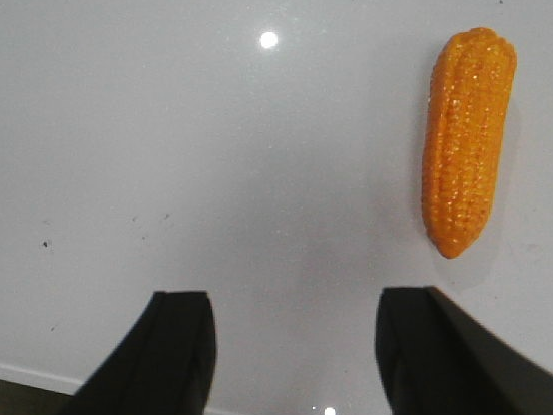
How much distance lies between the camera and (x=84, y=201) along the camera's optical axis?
343 mm

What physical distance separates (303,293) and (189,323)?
214mm

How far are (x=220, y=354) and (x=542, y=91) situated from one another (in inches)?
10.20

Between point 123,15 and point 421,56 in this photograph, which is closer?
point 421,56

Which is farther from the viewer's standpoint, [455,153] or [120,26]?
[120,26]

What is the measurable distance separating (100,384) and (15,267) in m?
0.298

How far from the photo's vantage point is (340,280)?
1.000 feet

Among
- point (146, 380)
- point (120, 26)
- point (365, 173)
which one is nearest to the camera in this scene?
point (146, 380)

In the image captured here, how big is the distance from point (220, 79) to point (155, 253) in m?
0.128

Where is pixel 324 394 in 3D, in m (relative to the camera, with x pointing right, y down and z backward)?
(0.028, 0.109, -0.292)

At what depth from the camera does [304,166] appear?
1.063 ft

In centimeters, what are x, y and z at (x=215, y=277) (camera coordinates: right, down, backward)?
(-3.9, 4.4, -31.7)

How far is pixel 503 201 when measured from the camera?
0.983 feet

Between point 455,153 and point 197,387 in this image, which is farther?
point 455,153

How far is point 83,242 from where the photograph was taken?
0.336 metres

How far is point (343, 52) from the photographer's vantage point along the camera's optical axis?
0.337m

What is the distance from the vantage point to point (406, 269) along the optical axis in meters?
0.300

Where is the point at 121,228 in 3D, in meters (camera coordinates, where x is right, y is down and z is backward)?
(-0.104, 0.014, -0.334)

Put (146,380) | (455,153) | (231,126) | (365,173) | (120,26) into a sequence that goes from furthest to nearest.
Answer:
(120,26), (231,126), (365,173), (455,153), (146,380)

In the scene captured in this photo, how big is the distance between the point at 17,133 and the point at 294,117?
0.663 ft

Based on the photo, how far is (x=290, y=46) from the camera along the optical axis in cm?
34.5

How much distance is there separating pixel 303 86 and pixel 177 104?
0.089 meters

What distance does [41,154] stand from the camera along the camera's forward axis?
0.356 m
